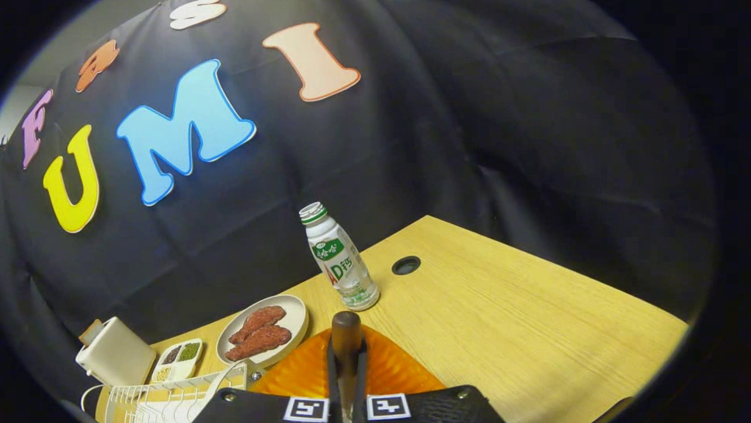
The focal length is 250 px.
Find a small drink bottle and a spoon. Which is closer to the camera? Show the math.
Small drink bottle: pixel (340, 257), depth: about 34.2 cm
Spoon: pixel (345, 339), depth: about 10.7 cm
Depths: 10.7 < 34.2
Closer: spoon
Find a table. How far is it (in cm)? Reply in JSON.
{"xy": [503, 328], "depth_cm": 22.5}
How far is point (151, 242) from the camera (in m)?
0.523
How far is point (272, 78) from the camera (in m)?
0.501
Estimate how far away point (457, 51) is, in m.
0.421
